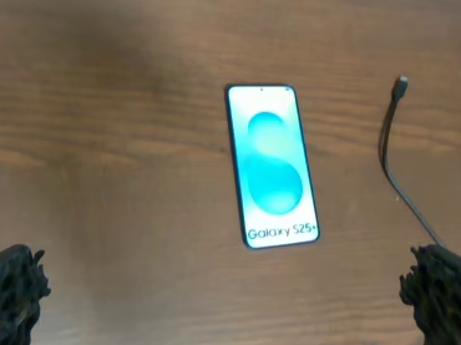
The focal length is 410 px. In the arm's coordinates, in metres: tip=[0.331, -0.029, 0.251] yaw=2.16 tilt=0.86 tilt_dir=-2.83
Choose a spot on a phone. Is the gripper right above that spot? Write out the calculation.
Phone: at (269, 146)
Going straight down, the gripper lands at: (122, 275)
Gap right in the image ≈ 0.128 m
Gap up in the image ≈ 0.119 m
Image right, in the arm's axes = (cos(yaw), sin(yaw)) = (cos(2.16), sin(2.16)) = (-0.556, 0.831)
Image up, in the arm's axes = (-sin(yaw), cos(yaw)) = (-0.831, -0.556)
Move = gap right × image right + gap up × image up = 0.128 × (-0.556, 0.831) + 0.119 × (-0.831, -0.556) = (-0.170, 0.040) m
Target = tip + move = (0.331, -0.029) + (-0.170, 0.040) = (0.161, 0.011) m
Distance to move = √((-0.170)² + 0.040²) = 0.175 m
Lined up (within 0.02 m)? 0.175 ≥ 0.02, so no
